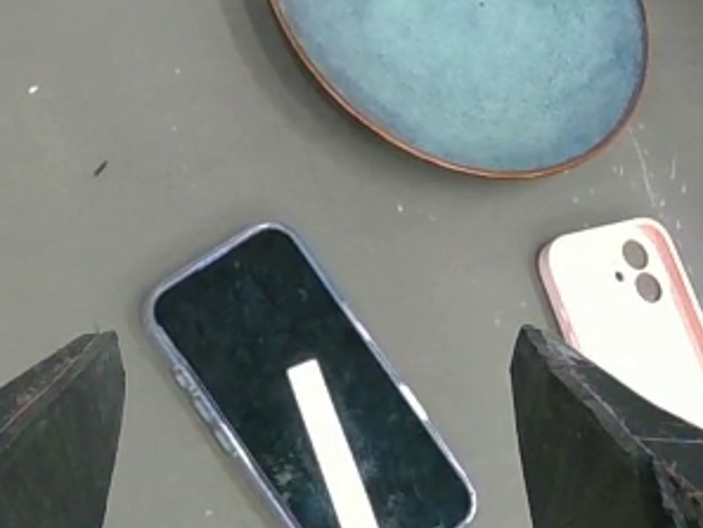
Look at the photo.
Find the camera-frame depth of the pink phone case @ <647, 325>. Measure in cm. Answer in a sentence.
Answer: The pink phone case @ <647, 325> has a depth from the camera of 45.6 cm.
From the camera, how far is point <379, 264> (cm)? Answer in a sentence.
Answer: Point <379, 264> lies at roughly 41.1 cm from the camera.
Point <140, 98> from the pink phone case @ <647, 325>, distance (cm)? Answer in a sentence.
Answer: The distance of point <140, 98> from the pink phone case @ <647, 325> is about 26.3 cm.
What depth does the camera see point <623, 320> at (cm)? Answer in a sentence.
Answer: In camera coordinates, point <623, 320> has a depth of 45.2 cm.
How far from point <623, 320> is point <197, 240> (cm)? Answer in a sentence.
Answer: The distance from point <197, 240> to point <623, 320> is 21.0 cm.
